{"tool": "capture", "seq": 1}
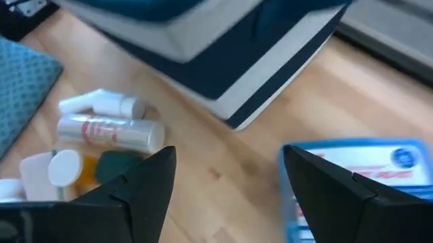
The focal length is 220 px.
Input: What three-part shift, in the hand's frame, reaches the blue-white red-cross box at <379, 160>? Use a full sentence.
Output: The displacement from the fingertips to the blue-white red-cross box at <379, 160> in the end-effector frame is 163 millimeters right, 67 millimeters down and 107 millimeters forward.
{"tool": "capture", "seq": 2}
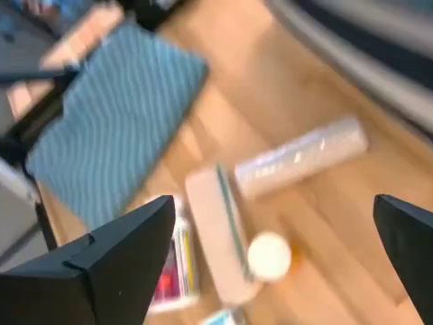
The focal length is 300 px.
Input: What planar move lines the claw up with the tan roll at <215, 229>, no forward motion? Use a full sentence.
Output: The planar move that aligns the end effector with the tan roll at <215, 229> is 57 millimeters left and 143 millimeters down.
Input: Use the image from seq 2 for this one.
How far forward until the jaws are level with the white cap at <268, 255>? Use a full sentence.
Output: In the gripper's forward direction, the gap from the tips to the white cap at <268, 255> measures 151 millimeters.
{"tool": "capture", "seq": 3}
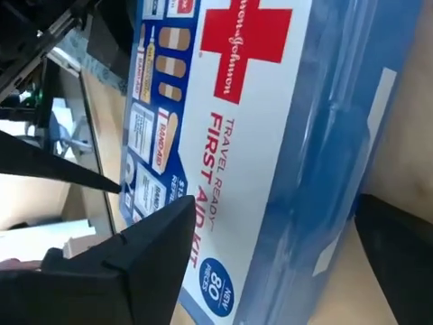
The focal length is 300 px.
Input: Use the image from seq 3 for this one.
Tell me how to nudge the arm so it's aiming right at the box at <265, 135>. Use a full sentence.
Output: The gripper is lined up with the box at <265, 135> once it moves 7 millimeters left and 31 millimeters up.
